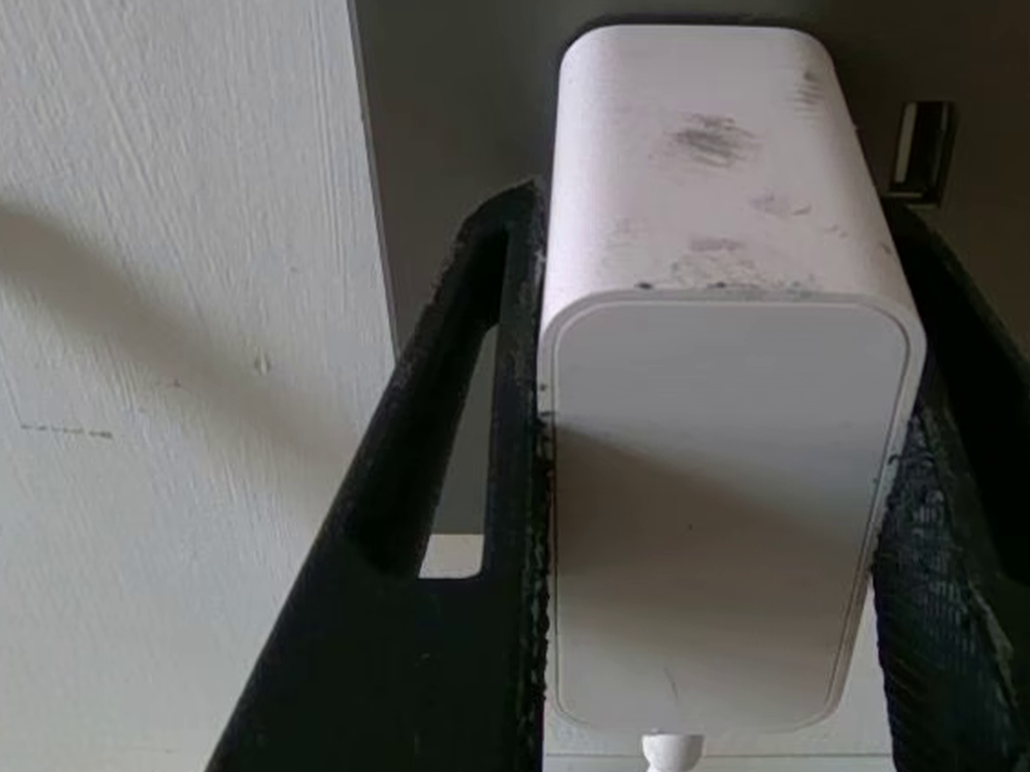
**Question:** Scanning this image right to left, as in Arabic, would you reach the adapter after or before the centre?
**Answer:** before

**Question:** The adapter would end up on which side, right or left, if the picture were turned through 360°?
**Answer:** right

